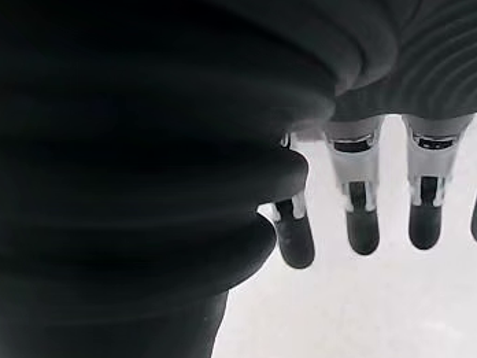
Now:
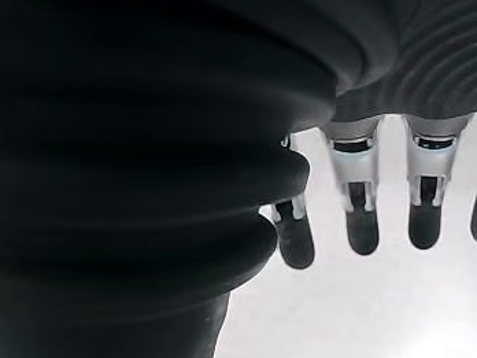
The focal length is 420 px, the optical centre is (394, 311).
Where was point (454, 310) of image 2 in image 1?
out of view
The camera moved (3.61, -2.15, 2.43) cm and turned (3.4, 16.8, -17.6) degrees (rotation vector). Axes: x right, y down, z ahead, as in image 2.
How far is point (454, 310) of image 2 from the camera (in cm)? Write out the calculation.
In image 1: out of view, so can't triangulate
Depth ~ 66.0 cm
